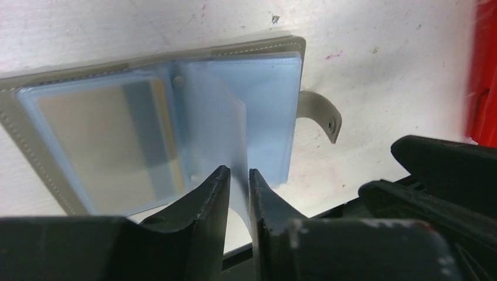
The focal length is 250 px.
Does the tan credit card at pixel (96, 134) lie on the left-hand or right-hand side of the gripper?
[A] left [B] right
[A] left

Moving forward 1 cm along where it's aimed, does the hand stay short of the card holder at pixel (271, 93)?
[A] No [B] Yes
[B] Yes

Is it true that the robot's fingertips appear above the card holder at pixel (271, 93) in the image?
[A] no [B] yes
[A] no

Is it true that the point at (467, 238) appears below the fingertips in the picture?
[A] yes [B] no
[A] yes

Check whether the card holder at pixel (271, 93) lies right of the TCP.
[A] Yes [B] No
[A] Yes

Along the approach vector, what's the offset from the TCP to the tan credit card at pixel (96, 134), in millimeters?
7 mm

